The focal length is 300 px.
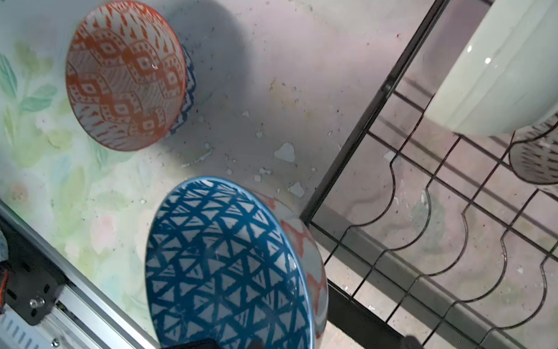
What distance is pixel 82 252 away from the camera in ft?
1.263

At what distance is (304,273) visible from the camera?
143 millimetres

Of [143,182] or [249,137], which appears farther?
[143,182]

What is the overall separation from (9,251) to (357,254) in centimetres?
40.6

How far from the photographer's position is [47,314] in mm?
400

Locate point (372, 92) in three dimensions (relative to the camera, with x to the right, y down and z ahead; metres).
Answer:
(0.088, -0.071, 0.266)

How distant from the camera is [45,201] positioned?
39.8 centimetres

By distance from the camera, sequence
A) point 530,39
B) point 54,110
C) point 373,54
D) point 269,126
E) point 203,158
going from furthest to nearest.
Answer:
point 54,110 > point 203,158 > point 269,126 > point 373,54 > point 530,39

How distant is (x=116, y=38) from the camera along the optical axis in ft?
0.987

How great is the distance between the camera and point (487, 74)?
0.145 m

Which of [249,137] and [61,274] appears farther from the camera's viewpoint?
[61,274]

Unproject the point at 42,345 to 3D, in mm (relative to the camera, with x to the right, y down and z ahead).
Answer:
(-281, 193, 410)

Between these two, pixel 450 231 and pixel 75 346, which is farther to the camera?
pixel 75 346

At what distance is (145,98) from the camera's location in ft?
1.057

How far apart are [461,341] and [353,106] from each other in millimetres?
223

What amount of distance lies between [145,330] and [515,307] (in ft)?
1.247

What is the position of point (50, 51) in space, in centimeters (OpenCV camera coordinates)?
(-25.1, -12.9, 38.5)

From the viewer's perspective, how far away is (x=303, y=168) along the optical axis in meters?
0.292

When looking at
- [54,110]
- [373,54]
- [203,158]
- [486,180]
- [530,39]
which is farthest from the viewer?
[54,110]

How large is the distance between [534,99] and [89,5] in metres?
0.428

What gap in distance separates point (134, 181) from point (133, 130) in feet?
0.218

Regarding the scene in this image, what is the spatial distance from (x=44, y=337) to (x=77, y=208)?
0.515 feet

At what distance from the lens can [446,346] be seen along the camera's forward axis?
0.250 metres
